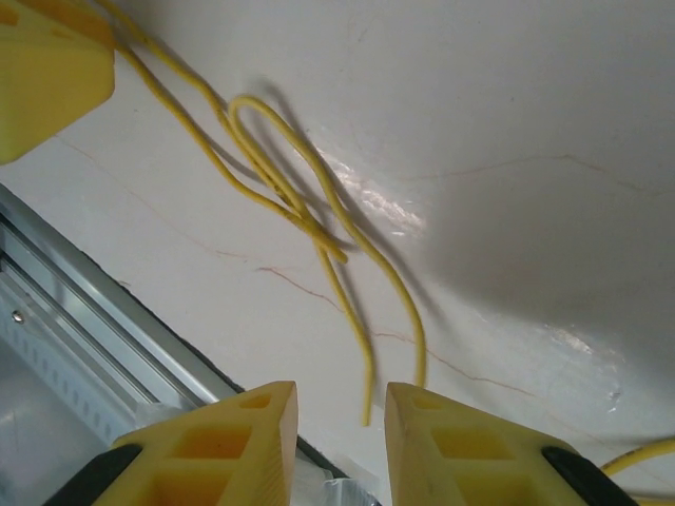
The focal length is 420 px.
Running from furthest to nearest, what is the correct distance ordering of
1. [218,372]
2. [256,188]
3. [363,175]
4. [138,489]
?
[218,372] > [256,188] > [363,175] > [138,489]

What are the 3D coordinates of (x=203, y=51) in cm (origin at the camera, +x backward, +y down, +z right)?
(-12.8, -6.3, -4.1)

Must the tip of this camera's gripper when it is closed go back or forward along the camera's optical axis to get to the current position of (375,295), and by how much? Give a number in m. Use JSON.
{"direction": "forward", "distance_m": 0.035}

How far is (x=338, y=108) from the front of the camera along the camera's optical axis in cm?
11.3

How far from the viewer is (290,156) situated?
0.127 m

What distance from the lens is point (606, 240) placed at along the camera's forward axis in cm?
9.3

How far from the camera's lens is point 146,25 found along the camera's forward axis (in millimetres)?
136

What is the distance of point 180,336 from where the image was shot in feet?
0.623

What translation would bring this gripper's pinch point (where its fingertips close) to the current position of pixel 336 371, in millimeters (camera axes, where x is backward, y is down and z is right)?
(-55, 9, -1)

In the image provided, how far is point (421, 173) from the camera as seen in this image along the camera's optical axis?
108 millimetres

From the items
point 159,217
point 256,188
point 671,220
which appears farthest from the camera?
point 159,217

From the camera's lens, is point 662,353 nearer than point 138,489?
No

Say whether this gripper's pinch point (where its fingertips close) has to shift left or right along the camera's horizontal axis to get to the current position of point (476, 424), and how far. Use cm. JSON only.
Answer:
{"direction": "right", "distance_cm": 2.3}

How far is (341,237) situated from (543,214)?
0.057 m

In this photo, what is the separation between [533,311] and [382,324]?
0.147 ft

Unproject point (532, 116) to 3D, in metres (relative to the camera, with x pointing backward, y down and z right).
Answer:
(-0.091, -0.030, 0.044)

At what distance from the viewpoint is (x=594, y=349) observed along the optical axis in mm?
102

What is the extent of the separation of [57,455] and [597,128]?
436 millimetres

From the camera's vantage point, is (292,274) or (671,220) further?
(292,274)

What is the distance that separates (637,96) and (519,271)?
45mm

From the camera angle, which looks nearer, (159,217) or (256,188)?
(256,188)

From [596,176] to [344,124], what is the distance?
63mm

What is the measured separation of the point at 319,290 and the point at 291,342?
0.028 meters

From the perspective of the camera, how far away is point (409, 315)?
12.5 centimetres

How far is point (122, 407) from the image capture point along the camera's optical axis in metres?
0.249

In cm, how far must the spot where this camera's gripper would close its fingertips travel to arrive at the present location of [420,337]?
4.0

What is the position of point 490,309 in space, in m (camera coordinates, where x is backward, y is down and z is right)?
(-0.112, 0.015, 0.042)
